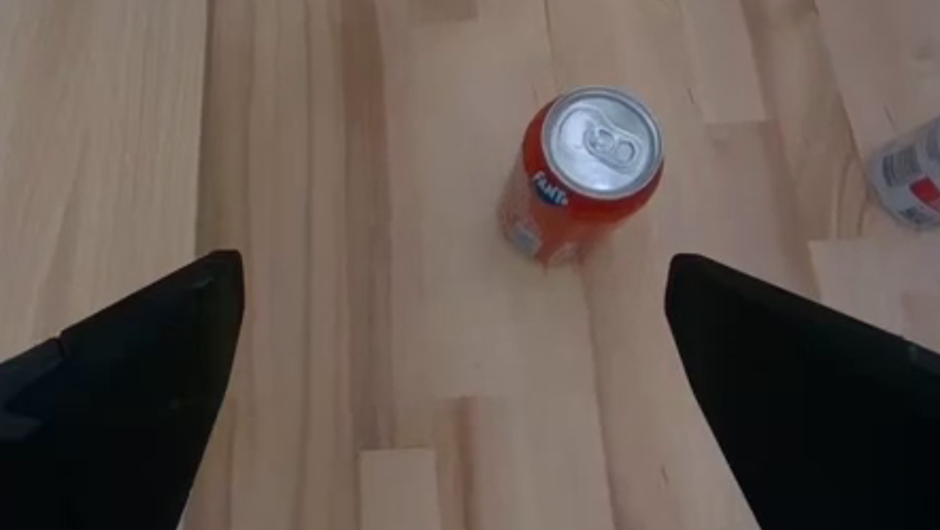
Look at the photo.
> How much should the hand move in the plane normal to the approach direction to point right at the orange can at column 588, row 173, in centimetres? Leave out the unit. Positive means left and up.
-7.3, -5.1
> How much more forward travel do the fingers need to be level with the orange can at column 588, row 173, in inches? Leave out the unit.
7.5
